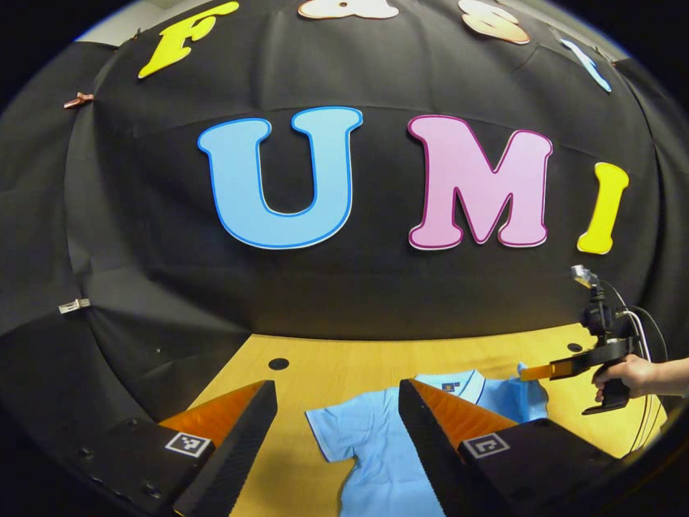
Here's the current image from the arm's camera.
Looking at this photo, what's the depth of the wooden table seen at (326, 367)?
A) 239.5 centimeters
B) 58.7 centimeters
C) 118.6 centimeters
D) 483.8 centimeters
B)
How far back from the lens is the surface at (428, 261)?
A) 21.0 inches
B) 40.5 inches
A)
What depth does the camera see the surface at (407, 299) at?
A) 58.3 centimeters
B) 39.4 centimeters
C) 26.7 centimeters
A)
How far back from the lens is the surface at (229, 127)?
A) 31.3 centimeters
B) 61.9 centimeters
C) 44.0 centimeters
C)
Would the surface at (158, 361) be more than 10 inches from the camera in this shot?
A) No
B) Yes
B)
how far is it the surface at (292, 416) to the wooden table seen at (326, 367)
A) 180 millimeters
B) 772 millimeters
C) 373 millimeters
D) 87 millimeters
A)
